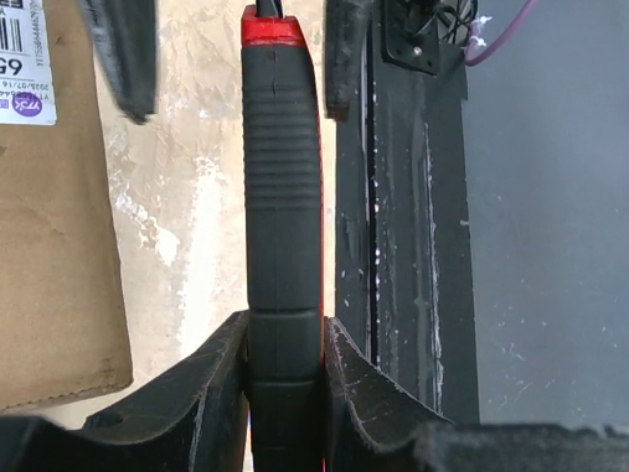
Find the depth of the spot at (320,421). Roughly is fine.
11 centimeters
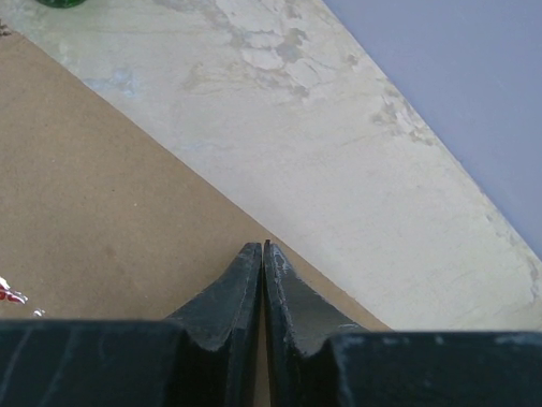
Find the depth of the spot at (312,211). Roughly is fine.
38 centimeters
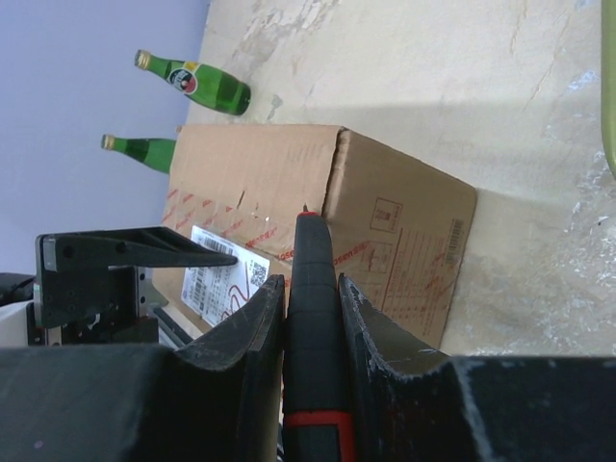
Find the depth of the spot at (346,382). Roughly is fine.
10 centimeters
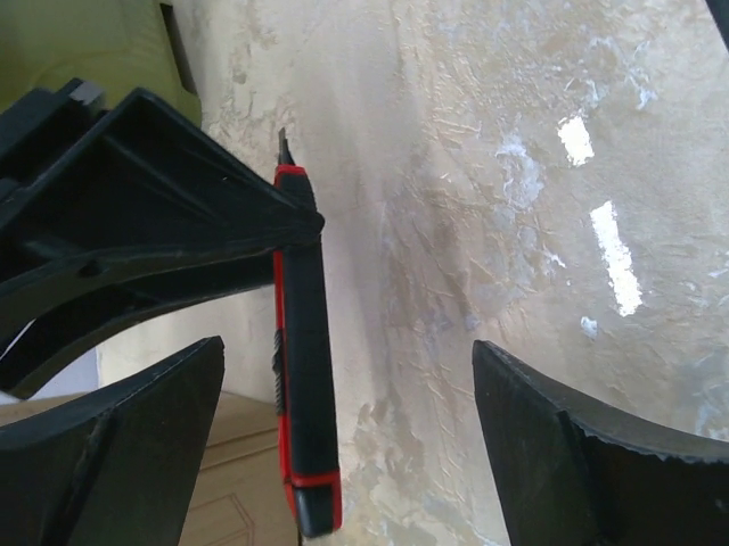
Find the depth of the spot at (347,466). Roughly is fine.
27 centimeters
